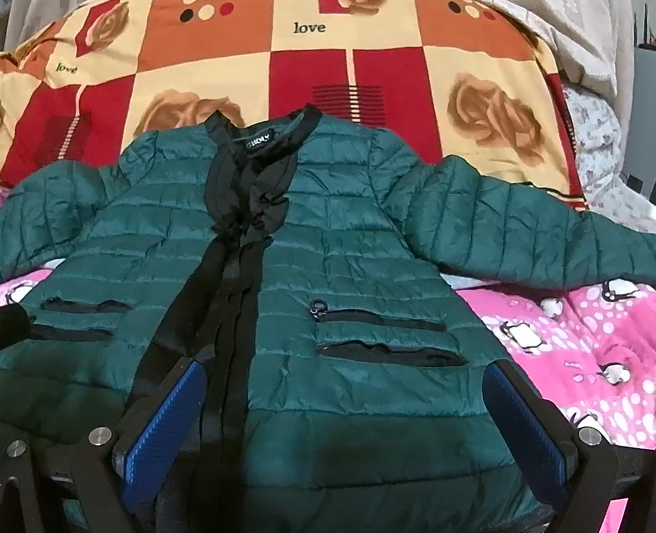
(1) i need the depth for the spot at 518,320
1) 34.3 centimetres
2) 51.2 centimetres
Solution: 1)
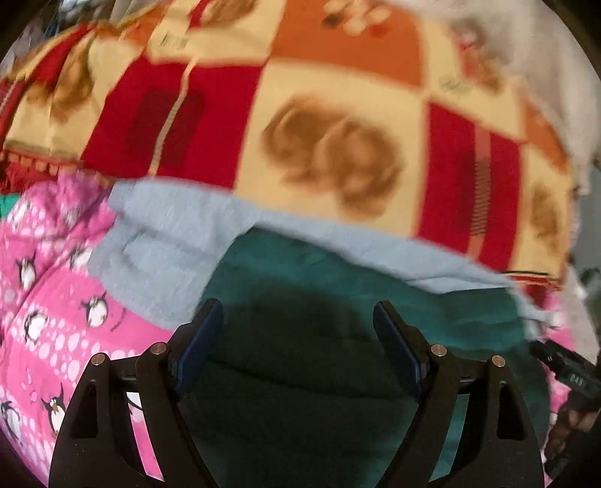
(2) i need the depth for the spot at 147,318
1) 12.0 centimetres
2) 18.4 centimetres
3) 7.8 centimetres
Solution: 2)
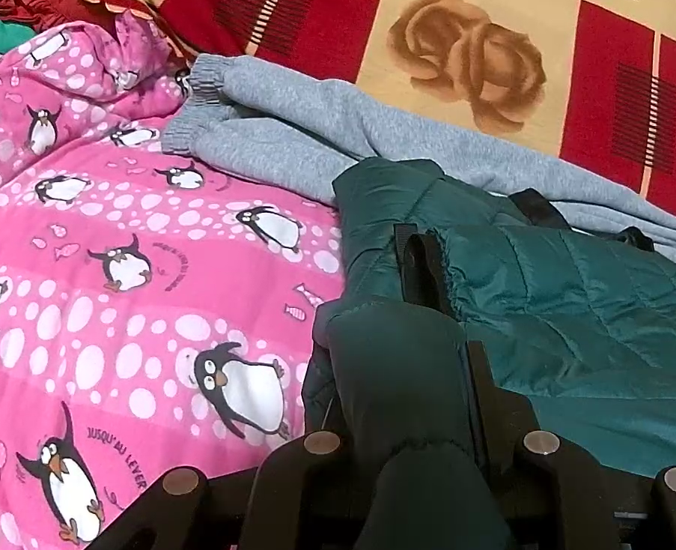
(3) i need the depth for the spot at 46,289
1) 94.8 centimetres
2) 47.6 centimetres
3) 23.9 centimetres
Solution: 3)
